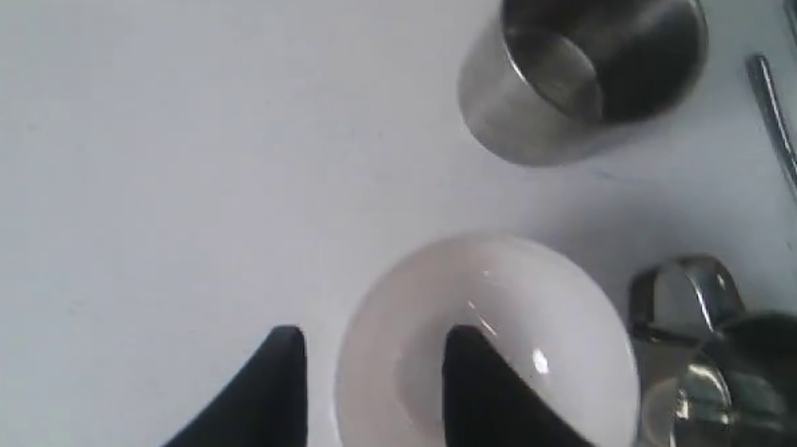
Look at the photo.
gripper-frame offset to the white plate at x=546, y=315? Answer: 7.8cm right / 7.9cm down / 15.4cm forward
